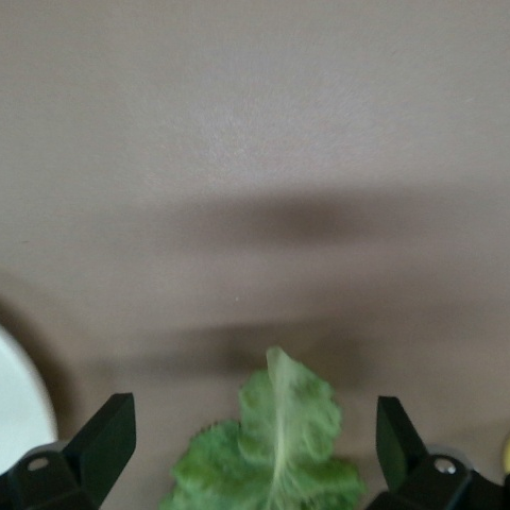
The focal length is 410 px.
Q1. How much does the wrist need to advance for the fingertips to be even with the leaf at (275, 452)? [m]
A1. 0.067

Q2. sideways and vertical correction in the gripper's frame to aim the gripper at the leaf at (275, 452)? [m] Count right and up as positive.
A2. 0.005, -0.062

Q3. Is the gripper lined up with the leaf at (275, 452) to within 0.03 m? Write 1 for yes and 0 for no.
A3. 0

